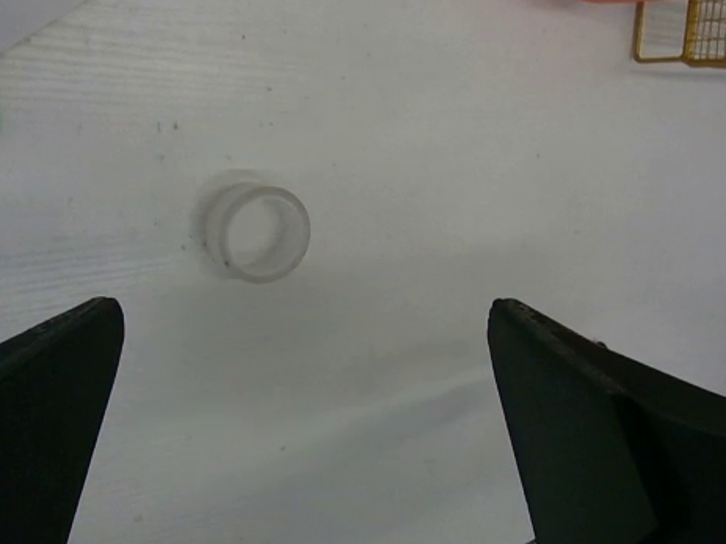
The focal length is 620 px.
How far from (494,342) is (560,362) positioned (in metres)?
0.042

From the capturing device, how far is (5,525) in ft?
0.311

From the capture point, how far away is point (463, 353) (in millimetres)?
438

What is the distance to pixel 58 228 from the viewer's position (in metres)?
0.258

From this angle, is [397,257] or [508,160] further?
[508,160]

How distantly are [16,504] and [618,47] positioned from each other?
49.1 cm

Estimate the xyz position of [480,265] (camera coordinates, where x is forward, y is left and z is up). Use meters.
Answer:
(0.428, -0.080, 0.005)

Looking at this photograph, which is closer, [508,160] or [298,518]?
[298,518]

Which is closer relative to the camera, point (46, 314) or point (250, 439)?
point (46, 314)

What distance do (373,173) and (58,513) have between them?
0.883 ft

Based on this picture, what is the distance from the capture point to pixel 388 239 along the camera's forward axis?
1.222ft

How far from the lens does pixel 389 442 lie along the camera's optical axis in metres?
0.415

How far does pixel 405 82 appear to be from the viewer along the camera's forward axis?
13.87 inches

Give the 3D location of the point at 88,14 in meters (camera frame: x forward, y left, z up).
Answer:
(0.245, 0.115, 0.108)

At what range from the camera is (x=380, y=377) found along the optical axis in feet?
1.295

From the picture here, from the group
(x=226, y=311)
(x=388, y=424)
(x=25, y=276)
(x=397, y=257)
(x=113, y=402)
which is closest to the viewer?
(x=25, y=276)

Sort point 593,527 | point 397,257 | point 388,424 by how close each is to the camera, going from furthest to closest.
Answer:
point 388,424, point 397,257, point 593,527

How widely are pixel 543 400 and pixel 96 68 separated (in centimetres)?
22.8

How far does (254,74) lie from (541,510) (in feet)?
0.798

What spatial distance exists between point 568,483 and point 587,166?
411 millimetres

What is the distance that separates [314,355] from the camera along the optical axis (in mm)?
359

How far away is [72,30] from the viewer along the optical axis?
0.795ft

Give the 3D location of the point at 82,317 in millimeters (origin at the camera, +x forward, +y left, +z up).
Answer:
(126, 59, -10)
